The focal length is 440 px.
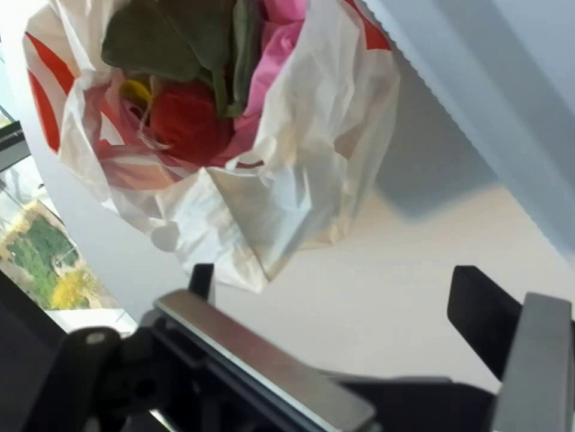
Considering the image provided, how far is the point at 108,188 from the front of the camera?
0.308 m

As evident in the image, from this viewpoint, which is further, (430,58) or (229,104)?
(229,104)

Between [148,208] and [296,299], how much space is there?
265 mm

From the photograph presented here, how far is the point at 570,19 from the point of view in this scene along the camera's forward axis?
209mm

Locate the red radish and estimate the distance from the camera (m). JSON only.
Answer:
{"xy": [190, 120], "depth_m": 0.378}

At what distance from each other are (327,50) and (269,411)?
0.680 ft

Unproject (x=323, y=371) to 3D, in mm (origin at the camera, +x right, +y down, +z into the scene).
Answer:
(47, 208, 595)

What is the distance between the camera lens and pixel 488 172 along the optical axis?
1.276 feet

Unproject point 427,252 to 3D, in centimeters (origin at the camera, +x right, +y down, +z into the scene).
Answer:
(13.7, 3.6, 44.4)

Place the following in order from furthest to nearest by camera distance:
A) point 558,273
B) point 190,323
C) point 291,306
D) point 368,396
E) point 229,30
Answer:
1. point 291,306
2. point 558,273
3. point 229,30
4. point 190,323
5. point 368,396

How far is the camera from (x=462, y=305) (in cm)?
15.9

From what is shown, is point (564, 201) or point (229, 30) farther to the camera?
point (229, 30)

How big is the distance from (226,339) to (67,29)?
333mm

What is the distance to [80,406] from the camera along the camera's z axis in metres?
0.077

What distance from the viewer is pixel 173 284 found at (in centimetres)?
58.2

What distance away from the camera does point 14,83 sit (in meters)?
0.496

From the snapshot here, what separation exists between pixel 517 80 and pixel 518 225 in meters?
0.217

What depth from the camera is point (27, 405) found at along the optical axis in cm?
98.0
